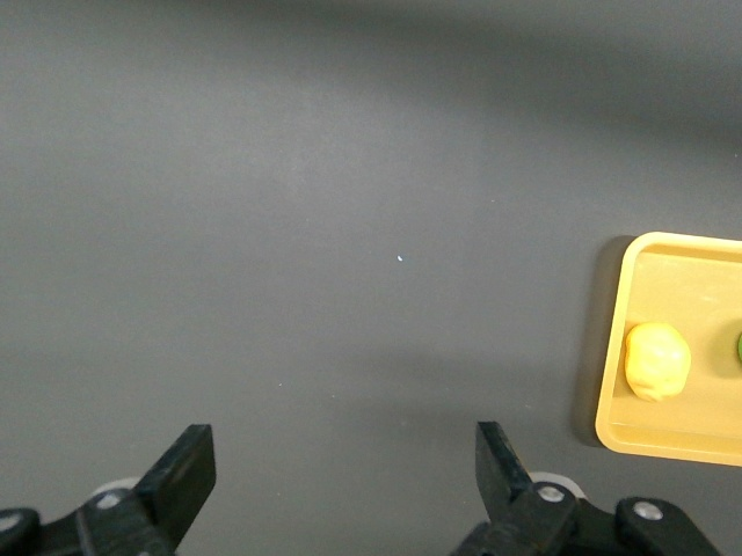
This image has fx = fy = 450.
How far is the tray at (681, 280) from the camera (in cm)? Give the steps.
Physical span ≈ 26.3 cm
Edges: (667, 456), (691, 236)
Apparent span = √((691 - 667)² + (456 - 236)²) = 221 px
Depth = focal length × physical span / apparent span = 450 × 26.3 / 221 = 53.6 cm
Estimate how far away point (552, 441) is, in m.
0.557
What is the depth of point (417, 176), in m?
0.528
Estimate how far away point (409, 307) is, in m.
0.543
